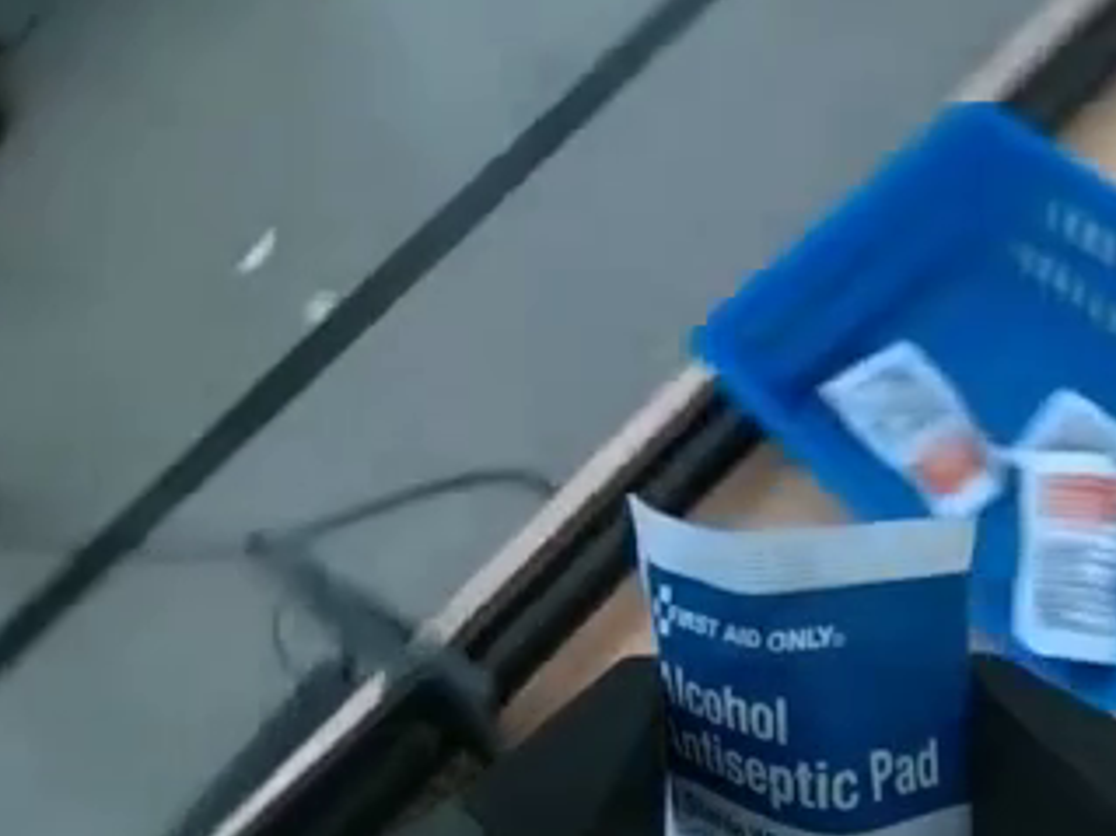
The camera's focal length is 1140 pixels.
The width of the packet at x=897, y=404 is 3.0 centimetres.
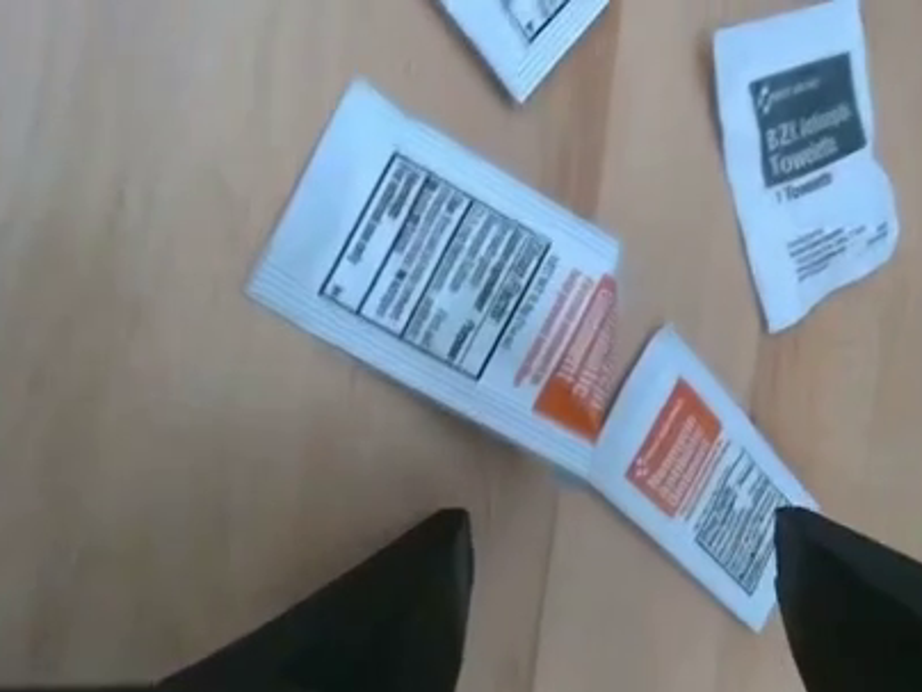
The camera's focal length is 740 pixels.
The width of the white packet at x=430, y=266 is 3.5 centimetres.
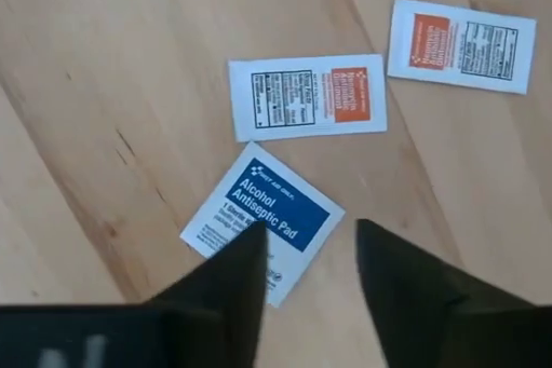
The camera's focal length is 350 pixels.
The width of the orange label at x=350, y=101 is 1.6 centimetres.
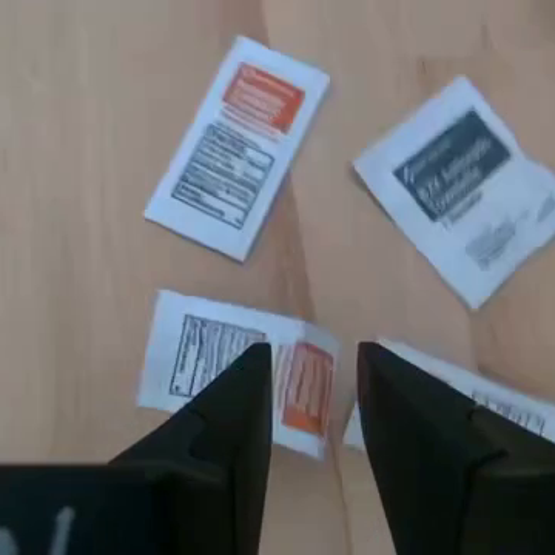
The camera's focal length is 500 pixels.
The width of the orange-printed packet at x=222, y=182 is 3.1 centimetres.
